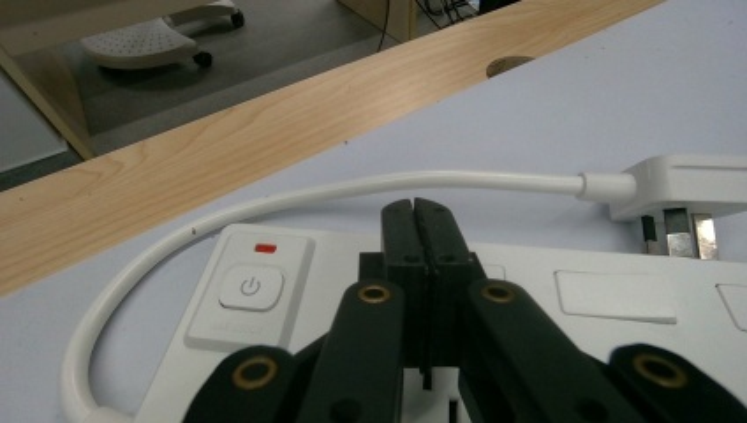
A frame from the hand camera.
1. From the camera's viewpoint, should the power strip be moved right or left to close the sideways gap to the power button located at (252, 282)?
left
2. For a grab at the centre of this view, which way would the grab be too far relative to the power button located at (252, 282), right or left?
right
